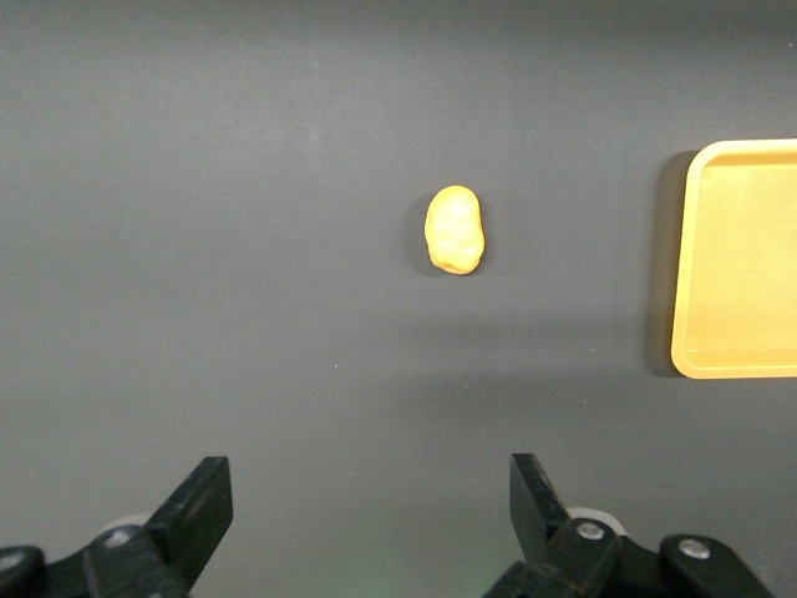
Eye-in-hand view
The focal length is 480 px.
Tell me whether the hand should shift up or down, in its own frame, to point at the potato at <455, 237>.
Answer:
up
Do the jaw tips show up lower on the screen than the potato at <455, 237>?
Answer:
yes
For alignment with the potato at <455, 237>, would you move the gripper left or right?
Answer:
right
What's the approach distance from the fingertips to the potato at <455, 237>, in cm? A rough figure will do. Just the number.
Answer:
34
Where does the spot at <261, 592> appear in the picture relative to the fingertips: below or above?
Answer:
below
